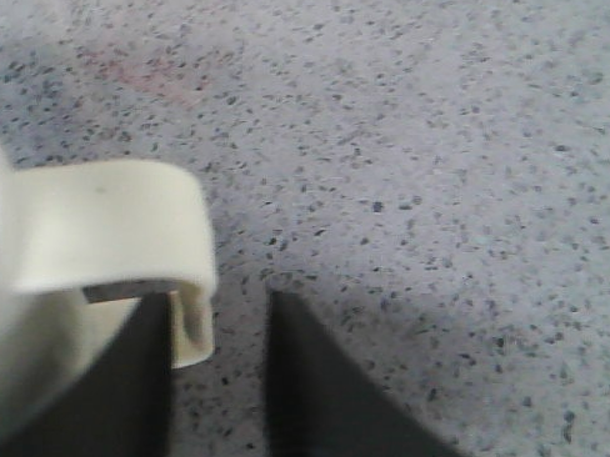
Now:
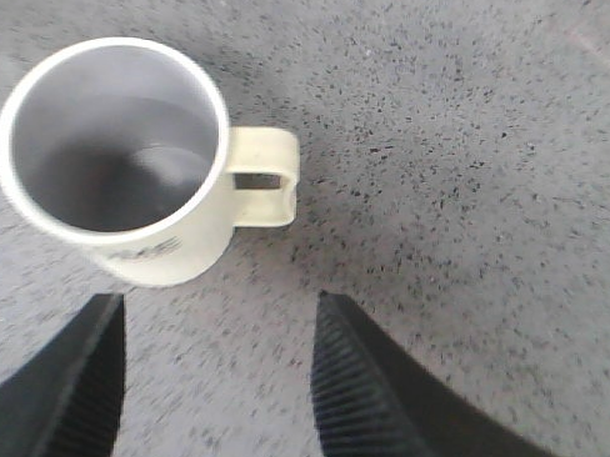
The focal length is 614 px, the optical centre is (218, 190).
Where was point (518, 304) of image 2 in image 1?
out of view
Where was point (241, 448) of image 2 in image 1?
out of view
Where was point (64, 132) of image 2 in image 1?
out of view
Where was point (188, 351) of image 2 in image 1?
out of view
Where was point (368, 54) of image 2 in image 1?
out of view
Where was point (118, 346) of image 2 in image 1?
on the gripper
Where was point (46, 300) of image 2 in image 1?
out of view
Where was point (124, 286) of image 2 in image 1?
out of view
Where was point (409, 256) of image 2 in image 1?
out of view
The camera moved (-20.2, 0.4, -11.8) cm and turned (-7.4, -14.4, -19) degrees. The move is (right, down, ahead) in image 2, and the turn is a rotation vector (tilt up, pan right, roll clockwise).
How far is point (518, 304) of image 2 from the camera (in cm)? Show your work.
Same point in image 1: out of view, so can't triangulate
Estimated depth ≈ 28.1 cm
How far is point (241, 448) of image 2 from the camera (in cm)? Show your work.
Same point in image 1: out of view, so can't triangulate
Estimated depth ≈ 27.1 cm
